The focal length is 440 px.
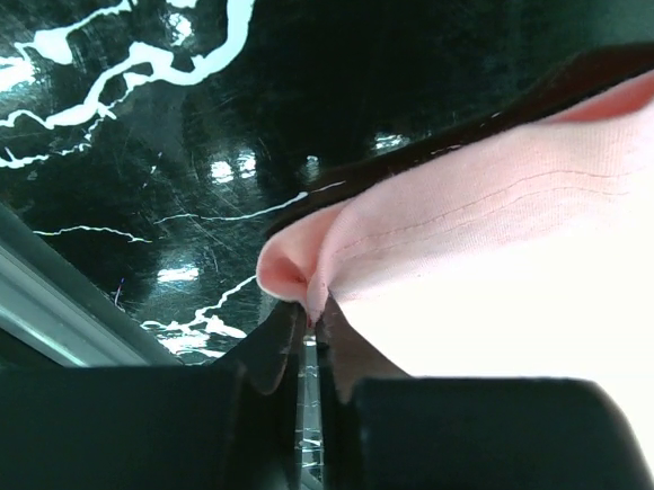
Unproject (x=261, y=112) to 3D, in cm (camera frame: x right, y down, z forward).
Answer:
(-1.5, -2.9, 9.6)

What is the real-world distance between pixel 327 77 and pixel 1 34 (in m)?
0.064

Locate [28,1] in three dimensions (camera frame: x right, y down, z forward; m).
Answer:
(-0.054, -0.044, 0.078)

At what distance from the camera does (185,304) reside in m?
0.156

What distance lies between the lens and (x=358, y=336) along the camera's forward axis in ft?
0.325

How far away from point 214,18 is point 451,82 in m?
0.049

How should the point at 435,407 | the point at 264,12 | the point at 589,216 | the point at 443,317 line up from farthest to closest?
the point at 443,317 > the point at 589,216 > the point at 264,12 > the point at 435,407

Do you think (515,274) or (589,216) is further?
(515,274)

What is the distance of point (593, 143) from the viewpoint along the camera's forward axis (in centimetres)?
10.2

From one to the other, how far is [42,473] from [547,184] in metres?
0.117

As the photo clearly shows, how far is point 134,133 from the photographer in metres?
0.100

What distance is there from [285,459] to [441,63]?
0.254 ft

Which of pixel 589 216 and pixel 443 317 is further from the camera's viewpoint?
pixel 443 317

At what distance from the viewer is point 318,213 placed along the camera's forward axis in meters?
0.120

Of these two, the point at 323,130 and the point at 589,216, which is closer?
the point at 323,130

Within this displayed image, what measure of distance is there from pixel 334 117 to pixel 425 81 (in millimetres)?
21

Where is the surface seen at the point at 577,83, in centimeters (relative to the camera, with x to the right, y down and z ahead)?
(5.3, -3.4, 9.2)

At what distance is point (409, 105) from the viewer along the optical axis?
96mm

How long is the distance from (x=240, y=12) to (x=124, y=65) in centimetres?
2.7

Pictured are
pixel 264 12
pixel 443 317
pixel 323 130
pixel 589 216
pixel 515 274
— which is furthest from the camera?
pixel 443 317

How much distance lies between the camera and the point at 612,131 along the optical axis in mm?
100

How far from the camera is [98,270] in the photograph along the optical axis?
0.458 ft

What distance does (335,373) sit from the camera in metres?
0.077
